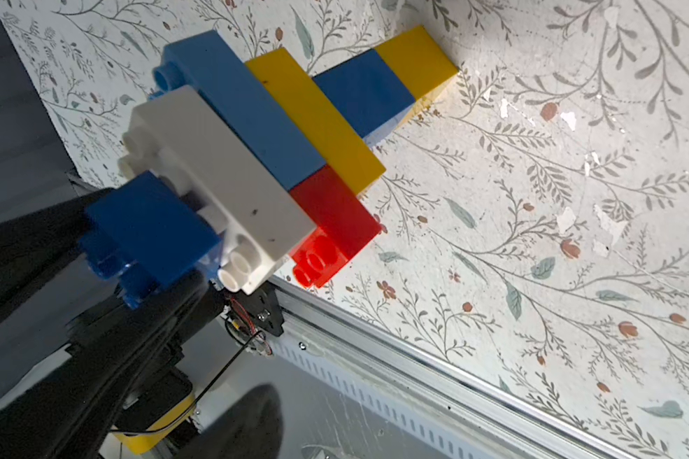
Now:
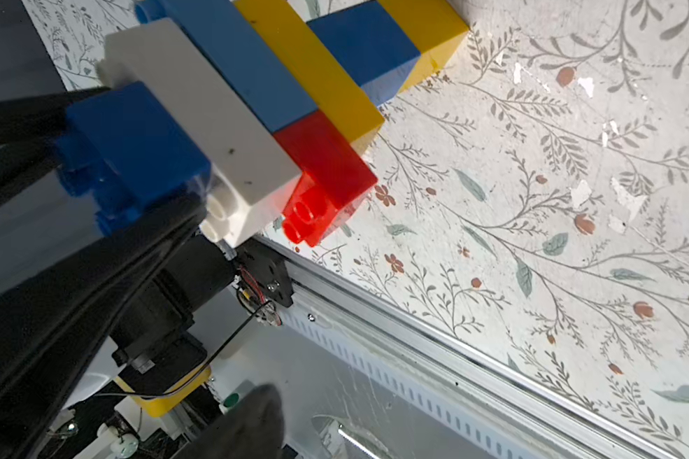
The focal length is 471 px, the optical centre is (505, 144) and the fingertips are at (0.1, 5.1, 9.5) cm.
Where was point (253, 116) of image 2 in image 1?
[270, 176]
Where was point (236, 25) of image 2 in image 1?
[251, 87]
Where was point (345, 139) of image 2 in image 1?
[352, 191]
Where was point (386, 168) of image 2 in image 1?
[378, 198]
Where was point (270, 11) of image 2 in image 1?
[280, 70]
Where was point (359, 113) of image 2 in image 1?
[363, 165]
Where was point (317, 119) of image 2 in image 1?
[326, 174]
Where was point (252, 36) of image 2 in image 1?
[265, 96]
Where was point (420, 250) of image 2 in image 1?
[412, 276]
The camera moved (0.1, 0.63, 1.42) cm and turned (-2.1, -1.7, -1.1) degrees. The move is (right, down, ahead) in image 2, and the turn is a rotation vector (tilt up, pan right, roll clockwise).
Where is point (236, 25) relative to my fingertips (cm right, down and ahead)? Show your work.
Match in image 1: (251, 87)
Lens distortion: small, but non-square pixels can throw off triangulation
Estimated depth ~ 14.0 cm
Right of the camera ~ -8.0 cm
Down from the camera ~ -3.3 cm
From the fingertips = (right, down, depth) - fingertips = (-8.0, -3.3, 14.0) - (0.1, 5.1, 9.5) = (-8.1, -8.4, 4.5) cm
Between the fingers? no
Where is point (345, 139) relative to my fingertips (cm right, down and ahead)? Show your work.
Match in image 1: (352, 191)
Lens distortion: small, but non-square pixels can throw off triangulation
Estimated depth ~ 14.3 cm
Right of the camera = (x - centre x) * depth / focal length = (345 - 505) * 14.3 / 471 = -4.9 cm
Down from the camera = (y - centre y) * depth / focal length = (139 - 144) * 14.3 / 471 = -0.2 cm
From the fingertips = (right, down, depth) - fingertips = (-4.9, -0.2, 14.3) - (0.1, 5.1, 9.5) = (-5.0, -5.3, 4.8) cm
Between the fingers? no
